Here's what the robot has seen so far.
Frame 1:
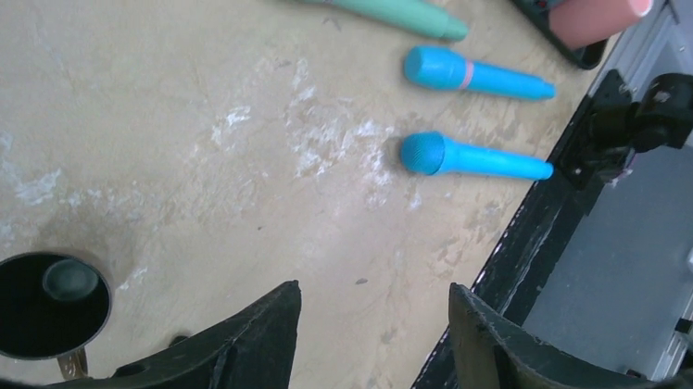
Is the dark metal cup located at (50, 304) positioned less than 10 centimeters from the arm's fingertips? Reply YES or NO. NO
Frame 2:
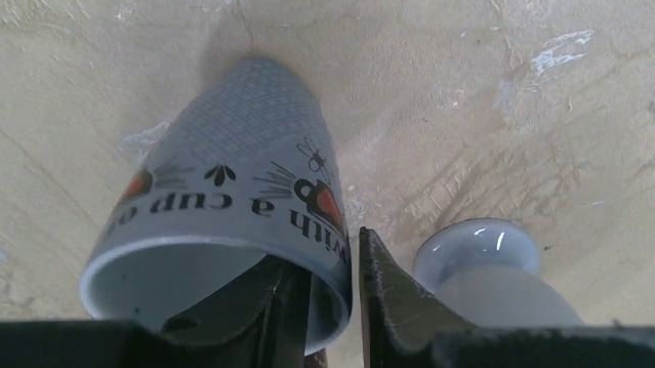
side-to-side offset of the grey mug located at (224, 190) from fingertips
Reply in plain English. 2.3 centimeters to the left.
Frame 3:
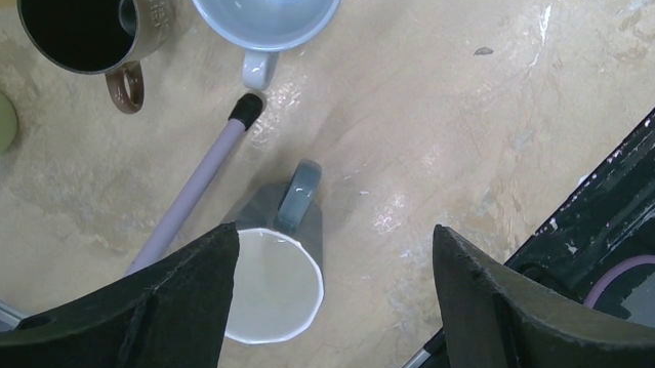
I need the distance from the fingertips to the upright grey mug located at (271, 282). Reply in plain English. That's about 14.9 centimeters.
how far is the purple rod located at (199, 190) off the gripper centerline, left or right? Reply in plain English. I'd say 9.9 centimeters to the left.
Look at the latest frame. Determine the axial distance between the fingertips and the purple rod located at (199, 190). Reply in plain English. I'd say 10.4 centimeters.
